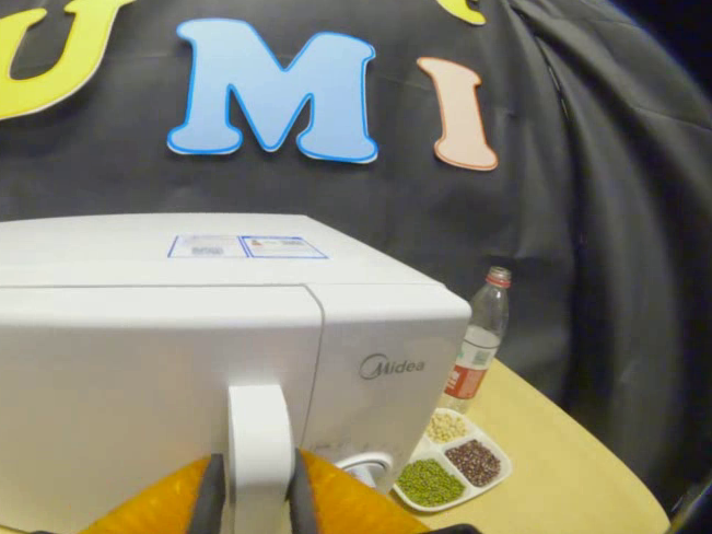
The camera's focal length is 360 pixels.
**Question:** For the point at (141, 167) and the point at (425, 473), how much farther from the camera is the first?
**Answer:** 116 mm

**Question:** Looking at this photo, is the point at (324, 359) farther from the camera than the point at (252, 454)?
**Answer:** yes

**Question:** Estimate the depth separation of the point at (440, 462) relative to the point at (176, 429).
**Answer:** 240 mm

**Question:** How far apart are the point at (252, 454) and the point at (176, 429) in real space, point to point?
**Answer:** 40 mm

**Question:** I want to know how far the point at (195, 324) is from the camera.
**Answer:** 104 mm

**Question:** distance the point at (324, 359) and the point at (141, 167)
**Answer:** 491 mm

